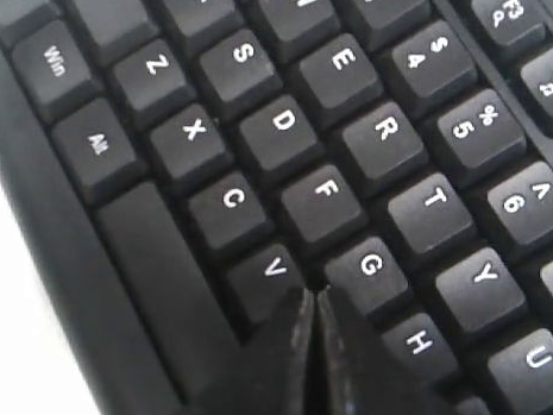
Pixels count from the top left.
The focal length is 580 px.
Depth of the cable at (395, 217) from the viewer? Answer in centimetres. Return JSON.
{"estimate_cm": null}
